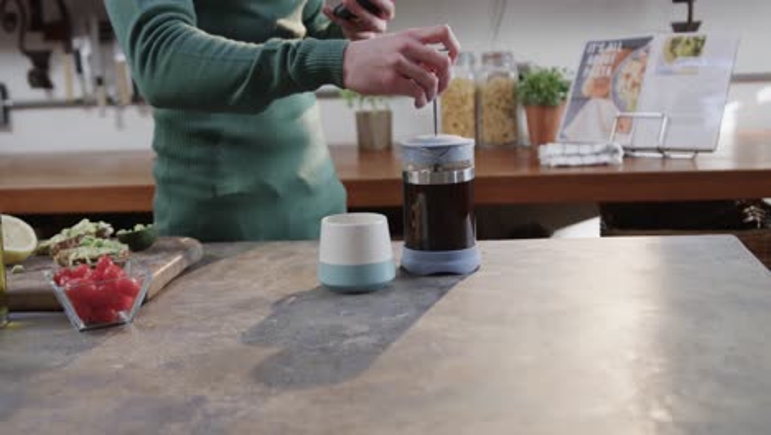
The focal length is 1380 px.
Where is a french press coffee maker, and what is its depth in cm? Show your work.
Position in the image: (439, 205)
Edge pixels: (437, 135), (440, 272)
Span in pixels = √((440 − 437)² + (272 − 135)²) = 137 px
Real span ≈ 18.4 cm
Depth = focal length × real span / span in pixels = 1380 × 18.4 / 137 = 185.3 cm
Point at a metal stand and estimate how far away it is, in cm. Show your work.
Position in the image: (659, 139)
Edge pixels: (613, 121), (696, 155)
Span in pixels = √((696 − 613)² + (155 − 121)²) = 90 px
Real span ≈ 18.7 cm
Depth = focal length × real span / span in pixels = 1380 × 18.7 / 90 = 286.7 cm
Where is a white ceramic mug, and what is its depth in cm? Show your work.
Position in the image: (355, 252)
Edge pixels: (355, 213), (356, 292)
Span in pixels = √((356 − 355)² + (292 − 213)²) = 79 px
Real span ≈ 10.3 cm
Depth = focal length × real span / span in pixels = 1380 × 10.3 / 79 = 179.9 cm
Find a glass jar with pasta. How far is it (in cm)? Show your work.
Position in the image: (498, 99)
Edge pixels: (496, 145), (498, 51)
Span in pixels = √((498 − 496)² + (145 − 51)²) = 94 px
Real span ≈ 21.6 cm
Depth = focal length × real span / span in pixels = 1380 × 21.6 / 94 = 317.1 cm
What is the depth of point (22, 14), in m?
3.377
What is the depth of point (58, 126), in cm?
346.7
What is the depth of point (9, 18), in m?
3.387
